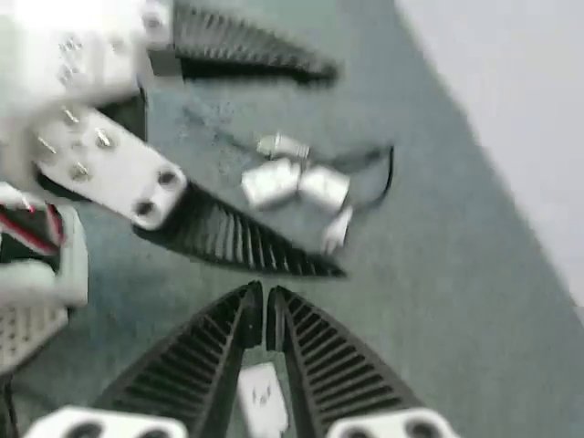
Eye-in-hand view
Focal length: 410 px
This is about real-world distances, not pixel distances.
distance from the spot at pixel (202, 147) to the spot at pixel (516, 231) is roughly 39 cm
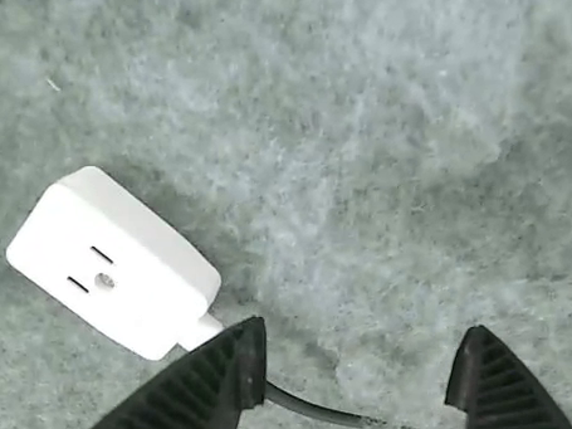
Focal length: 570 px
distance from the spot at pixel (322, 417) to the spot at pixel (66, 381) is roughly 8 cm
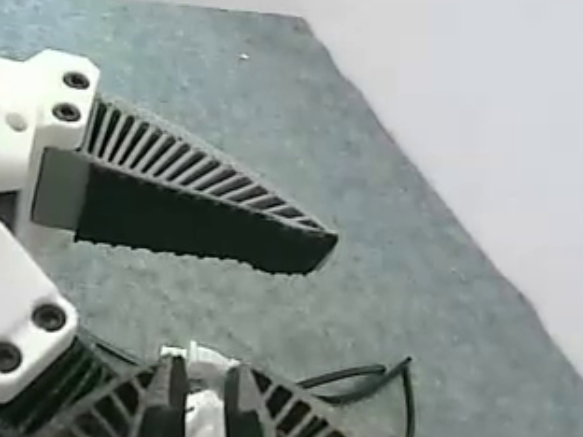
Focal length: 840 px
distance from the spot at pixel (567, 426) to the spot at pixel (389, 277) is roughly 15 cm
